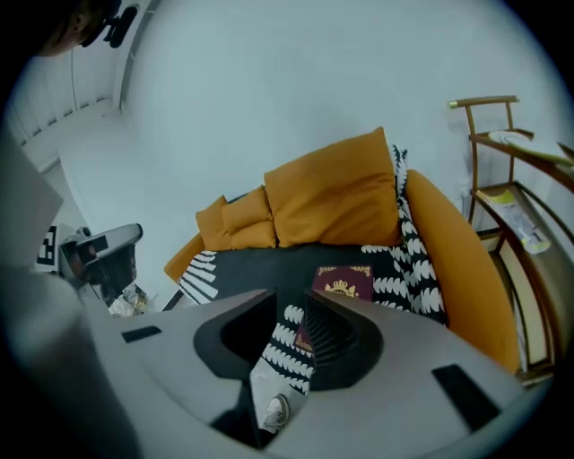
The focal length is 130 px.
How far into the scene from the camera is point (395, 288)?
0.255 metres

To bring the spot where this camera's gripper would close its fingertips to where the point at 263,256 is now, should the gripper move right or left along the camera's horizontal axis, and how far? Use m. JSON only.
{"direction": "left", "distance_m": 0.123}

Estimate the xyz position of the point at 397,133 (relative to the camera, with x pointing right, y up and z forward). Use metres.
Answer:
(0.441, 0.374, 0.401)

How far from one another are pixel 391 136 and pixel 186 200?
1.792 meters

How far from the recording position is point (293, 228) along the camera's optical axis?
0.576 metres

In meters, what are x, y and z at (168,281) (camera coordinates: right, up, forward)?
(-1.532, -0.711, 1.315)

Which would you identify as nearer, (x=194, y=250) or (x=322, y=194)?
(x=322, y=194)

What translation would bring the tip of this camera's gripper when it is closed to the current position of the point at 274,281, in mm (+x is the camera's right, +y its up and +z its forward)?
(-48, -166, 392)

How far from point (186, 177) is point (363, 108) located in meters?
1.455

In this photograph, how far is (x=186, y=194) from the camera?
1.235 meters

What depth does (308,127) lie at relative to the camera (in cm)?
54.0

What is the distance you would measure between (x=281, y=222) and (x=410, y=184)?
1.792ft

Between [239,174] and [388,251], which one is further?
[239,174]

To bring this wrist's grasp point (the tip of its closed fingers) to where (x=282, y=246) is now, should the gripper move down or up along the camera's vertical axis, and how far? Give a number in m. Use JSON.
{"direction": "down", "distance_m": 0.056}

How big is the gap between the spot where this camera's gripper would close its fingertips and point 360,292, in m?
0.255

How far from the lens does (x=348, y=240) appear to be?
458 millimetres

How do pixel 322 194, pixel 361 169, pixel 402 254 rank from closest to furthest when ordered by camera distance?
pixel 402 254
pixel 361 169
pixel 322 194

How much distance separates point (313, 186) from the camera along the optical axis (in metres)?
0.478

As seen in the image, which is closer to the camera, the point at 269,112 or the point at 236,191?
the point at 269,112

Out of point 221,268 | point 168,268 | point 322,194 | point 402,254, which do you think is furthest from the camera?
point 168,268

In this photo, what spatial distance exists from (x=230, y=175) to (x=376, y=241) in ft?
3.089

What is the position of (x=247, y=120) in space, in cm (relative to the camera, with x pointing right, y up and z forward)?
(-22.2, 56.3, 61.1)

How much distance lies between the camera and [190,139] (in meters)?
0.812

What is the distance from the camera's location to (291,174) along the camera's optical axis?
1.729ft

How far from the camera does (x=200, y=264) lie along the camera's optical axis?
94.6 cm

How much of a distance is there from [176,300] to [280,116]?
220.2 cm

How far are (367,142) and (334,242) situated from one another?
1.203 feet
